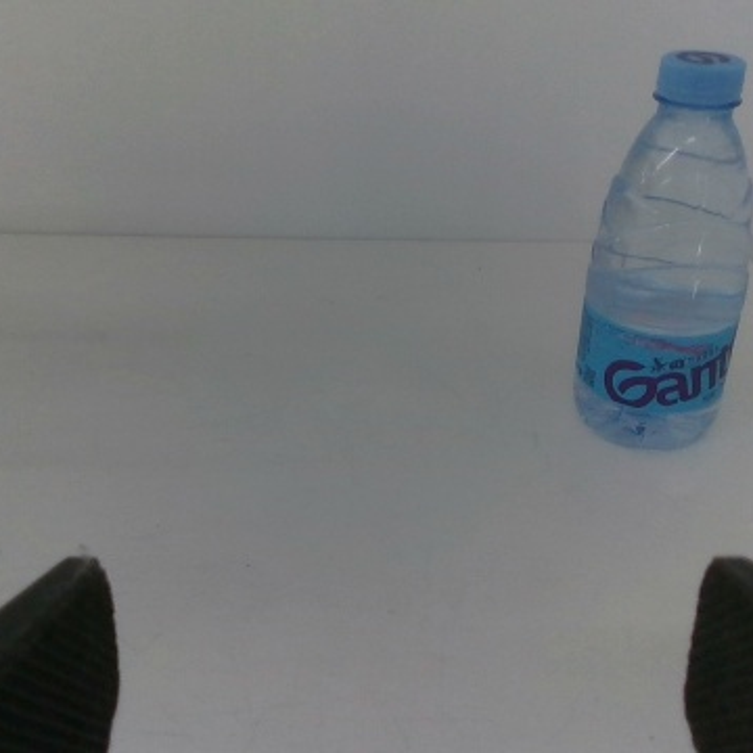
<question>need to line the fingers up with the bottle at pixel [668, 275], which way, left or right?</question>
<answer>Right</answer>
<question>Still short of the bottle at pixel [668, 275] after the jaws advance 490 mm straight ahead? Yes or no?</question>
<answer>No</answer>
